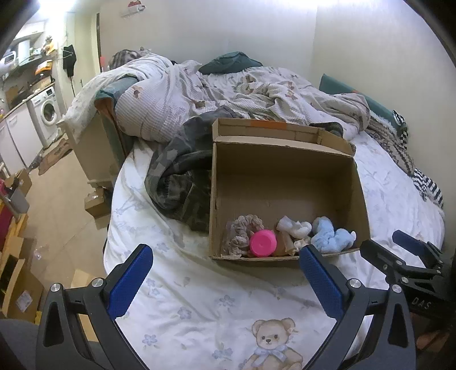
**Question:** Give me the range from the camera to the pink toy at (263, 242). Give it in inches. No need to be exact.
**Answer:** 11 inches

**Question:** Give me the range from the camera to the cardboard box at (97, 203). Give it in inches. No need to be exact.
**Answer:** 31 inches

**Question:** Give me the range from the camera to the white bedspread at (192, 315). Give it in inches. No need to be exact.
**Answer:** 9 inches

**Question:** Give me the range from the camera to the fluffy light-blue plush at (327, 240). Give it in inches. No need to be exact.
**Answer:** 10 inches

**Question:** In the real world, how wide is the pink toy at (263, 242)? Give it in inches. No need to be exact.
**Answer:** 2 inches

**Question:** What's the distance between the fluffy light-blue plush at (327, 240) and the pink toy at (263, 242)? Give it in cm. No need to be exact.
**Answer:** 11 centimeters

